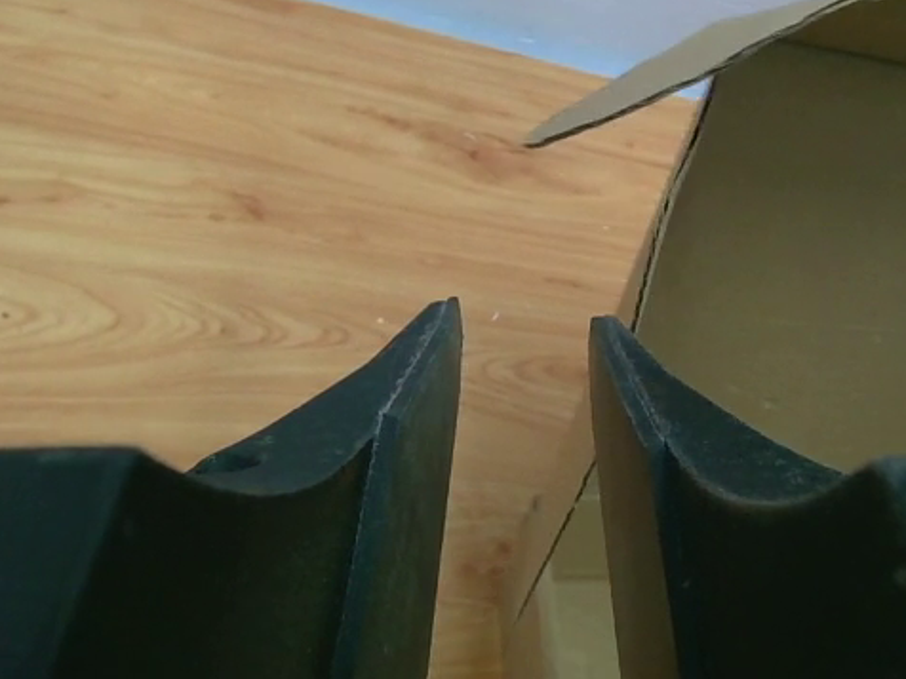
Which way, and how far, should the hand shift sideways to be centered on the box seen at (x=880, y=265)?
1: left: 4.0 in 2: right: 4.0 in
2: right: 4.0 in
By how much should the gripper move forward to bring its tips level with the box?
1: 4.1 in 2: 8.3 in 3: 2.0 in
3: 2.0 in
